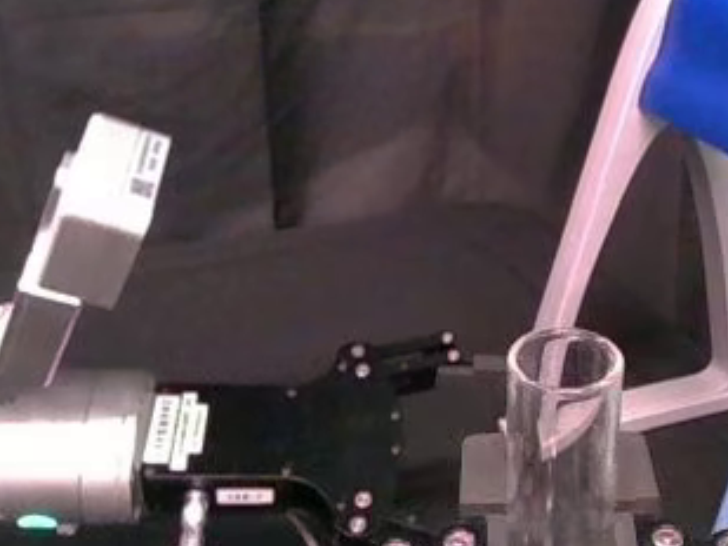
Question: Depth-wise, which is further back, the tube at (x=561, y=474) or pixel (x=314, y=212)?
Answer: pixel (x=314, y=212)

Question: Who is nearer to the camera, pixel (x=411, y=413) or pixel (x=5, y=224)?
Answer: pixel (x=411, y=413)

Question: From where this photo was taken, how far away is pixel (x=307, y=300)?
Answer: 28.3 in

